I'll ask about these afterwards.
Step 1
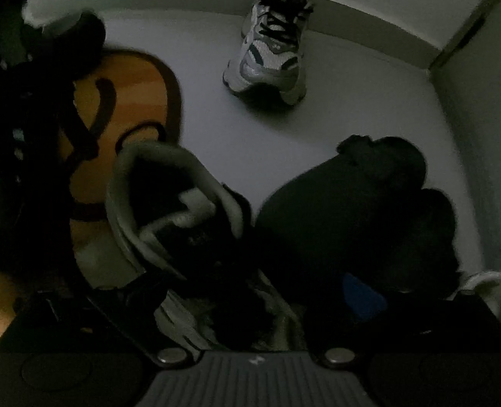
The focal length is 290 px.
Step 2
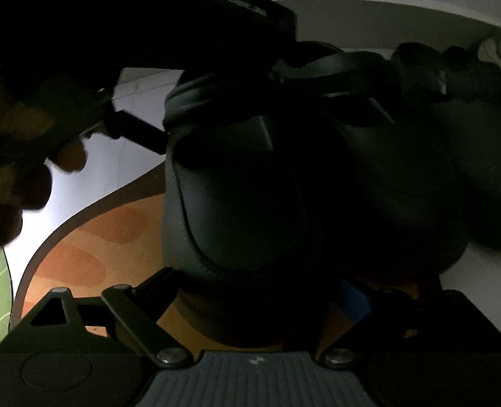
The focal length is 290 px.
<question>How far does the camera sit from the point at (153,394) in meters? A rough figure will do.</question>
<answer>The point at (153,394) sits about 0.04 m away.</answer>
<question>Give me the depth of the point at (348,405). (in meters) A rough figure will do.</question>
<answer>The point at (348,405) sits about 0.04 m away.</answer>
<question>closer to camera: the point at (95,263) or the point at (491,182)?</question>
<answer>The point at (491,182) is the nearer one.</answer>
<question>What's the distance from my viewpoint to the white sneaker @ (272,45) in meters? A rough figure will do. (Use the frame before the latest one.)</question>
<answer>Roughly 0.31 m from the viewpoint.</answer>
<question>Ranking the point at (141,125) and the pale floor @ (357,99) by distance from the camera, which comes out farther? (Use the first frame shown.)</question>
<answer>the pale floor @ (357,99)</answer>
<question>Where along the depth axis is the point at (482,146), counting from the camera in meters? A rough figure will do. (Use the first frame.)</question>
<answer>I'd say 0.47 m.</answer>
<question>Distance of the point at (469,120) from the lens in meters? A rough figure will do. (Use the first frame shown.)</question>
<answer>That's 0.49 m.</answer>
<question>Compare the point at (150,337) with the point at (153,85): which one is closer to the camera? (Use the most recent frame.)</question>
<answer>It's the point at (150,337).</answer>
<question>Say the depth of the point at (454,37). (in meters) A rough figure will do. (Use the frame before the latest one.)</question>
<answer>I'd say 0.43 m.</answer>
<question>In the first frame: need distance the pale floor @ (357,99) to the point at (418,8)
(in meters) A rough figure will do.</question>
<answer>Around 0.26 m.</answer>
